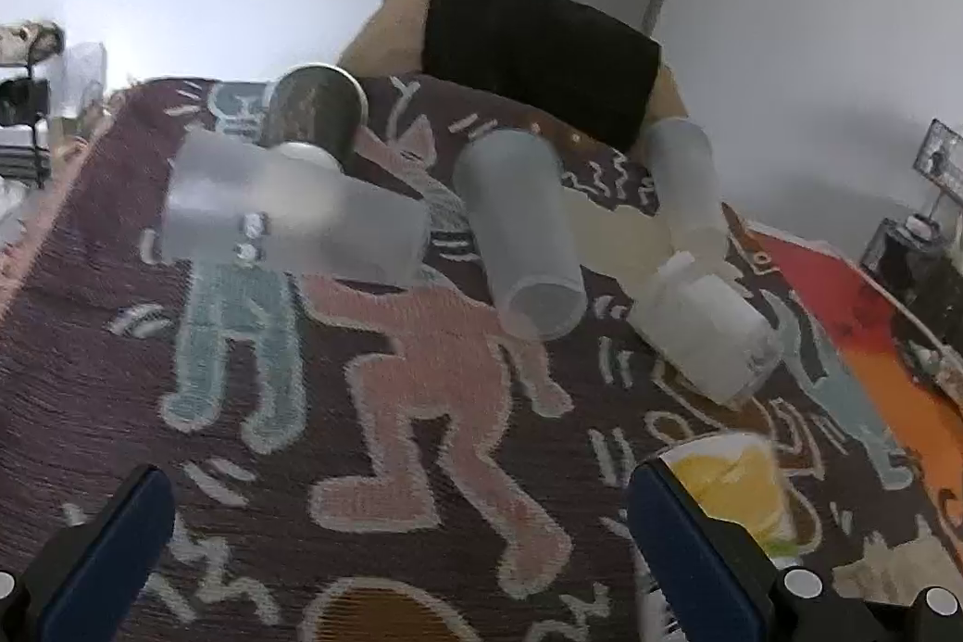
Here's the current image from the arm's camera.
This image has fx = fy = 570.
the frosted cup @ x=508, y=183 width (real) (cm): 7
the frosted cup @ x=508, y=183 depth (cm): 38
